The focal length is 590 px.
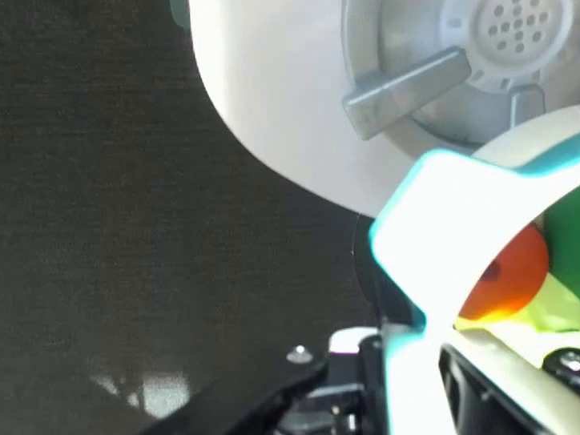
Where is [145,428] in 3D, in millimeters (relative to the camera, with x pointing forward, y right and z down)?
(1576, -392, 572)

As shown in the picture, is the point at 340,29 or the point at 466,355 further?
the point at 340,29

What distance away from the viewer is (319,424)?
115 mm

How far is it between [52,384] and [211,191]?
70.8 centimetres

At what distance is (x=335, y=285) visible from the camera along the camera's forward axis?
1332 mm

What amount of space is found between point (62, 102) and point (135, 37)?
190 millimetres

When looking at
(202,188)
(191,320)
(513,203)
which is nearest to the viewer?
(513,203)

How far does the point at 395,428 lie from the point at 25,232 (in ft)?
4.18

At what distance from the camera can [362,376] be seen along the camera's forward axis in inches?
4.67

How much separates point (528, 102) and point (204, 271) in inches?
44.21

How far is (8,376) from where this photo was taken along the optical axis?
144.9cm

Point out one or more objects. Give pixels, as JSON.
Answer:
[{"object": "red-orange ball", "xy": [510, 272]}]

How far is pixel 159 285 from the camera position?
131.7 cm

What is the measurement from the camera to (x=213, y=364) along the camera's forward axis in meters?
1.46

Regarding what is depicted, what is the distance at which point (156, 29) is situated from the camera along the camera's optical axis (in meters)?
1.02

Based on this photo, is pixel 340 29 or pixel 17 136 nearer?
pixel 340 29

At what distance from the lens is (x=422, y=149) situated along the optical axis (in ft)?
0.80

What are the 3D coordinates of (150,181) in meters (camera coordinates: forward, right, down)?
(1.176, -0.278, -0.071)
